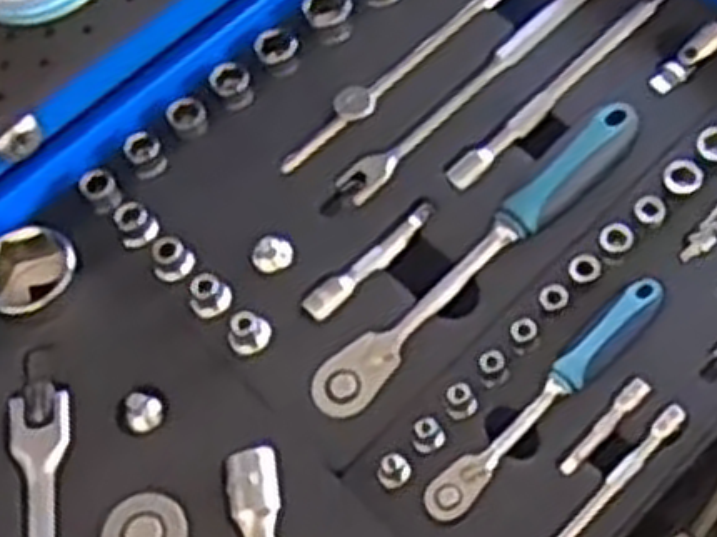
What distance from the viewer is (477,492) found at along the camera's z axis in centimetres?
50.0

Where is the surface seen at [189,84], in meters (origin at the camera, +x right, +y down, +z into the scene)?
(-0.081, -0.089, 0.618)

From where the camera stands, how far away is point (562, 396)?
513 mm

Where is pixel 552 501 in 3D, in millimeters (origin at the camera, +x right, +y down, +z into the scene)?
(75, 90, 495)

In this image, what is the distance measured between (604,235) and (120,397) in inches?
8.44

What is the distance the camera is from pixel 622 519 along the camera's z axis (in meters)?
0.490

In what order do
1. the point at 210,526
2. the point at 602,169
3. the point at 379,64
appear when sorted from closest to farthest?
1. the point at 210,526
2. the point at 602,169
3. the point at 379,64

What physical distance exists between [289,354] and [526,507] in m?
0.120

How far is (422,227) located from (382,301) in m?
0.040

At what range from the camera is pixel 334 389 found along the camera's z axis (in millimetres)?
532

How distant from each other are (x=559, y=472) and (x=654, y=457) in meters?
0.038

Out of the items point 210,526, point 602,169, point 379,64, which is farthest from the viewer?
point 379,64

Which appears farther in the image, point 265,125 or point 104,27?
point 265,125

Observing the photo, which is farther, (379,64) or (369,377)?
(379,64)

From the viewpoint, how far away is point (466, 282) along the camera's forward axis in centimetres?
54.4

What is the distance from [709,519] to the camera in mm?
504

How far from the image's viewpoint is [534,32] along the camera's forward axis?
2.006 feet

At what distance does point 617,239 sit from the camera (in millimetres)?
537

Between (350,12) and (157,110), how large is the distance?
0.351 ft

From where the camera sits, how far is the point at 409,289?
1.804 ft

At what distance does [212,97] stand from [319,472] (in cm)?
19.3

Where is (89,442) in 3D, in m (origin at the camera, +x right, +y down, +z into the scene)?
(-0.110, 0.071, 0.538)

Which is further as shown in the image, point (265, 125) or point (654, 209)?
point (265, 125)
